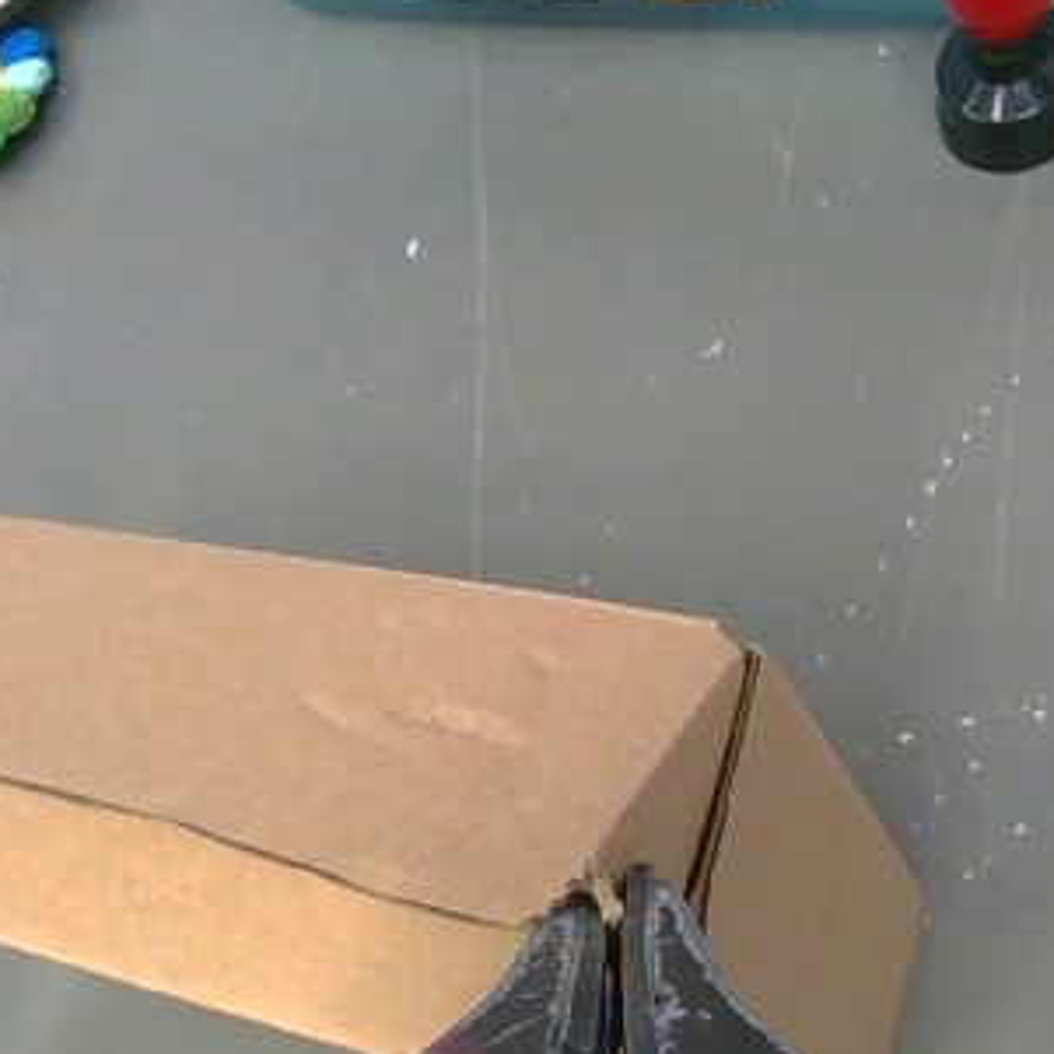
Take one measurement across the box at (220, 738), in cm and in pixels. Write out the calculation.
Physical size: about 6.1 cm
Opposite edges: (184, 996), (247, 555)
Apparent size = sqrt((247 - 184)^2 + (996 - 555)^2) = 445 px
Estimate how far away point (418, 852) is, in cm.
14.9
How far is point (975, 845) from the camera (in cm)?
33.4
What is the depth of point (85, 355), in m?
0.467
